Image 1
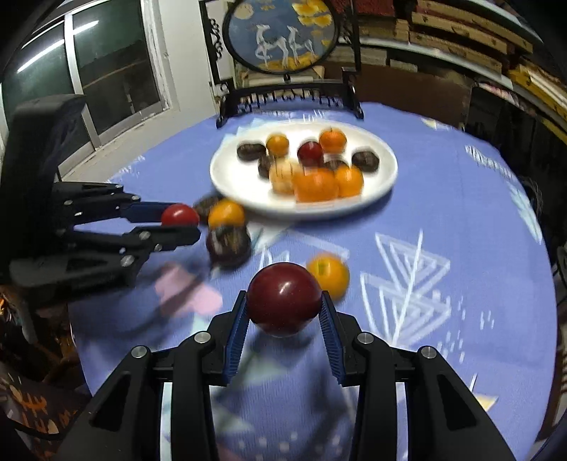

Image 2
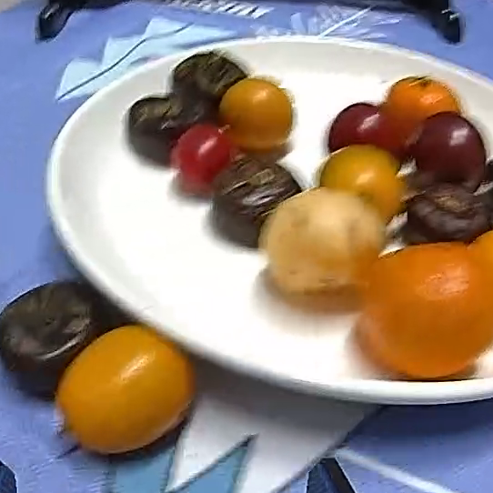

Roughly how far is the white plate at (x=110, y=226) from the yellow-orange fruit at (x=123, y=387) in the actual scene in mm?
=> 90 mm
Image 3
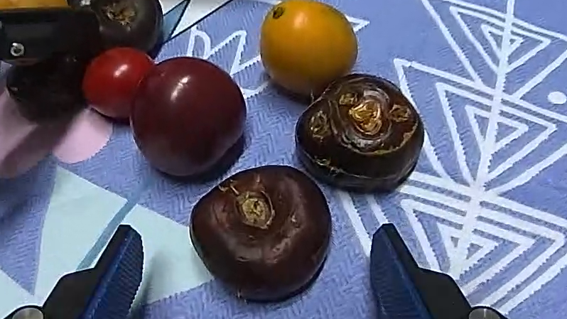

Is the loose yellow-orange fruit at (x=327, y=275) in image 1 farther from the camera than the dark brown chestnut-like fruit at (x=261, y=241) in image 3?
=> yes
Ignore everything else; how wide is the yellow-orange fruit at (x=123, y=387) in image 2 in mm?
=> 39 mm
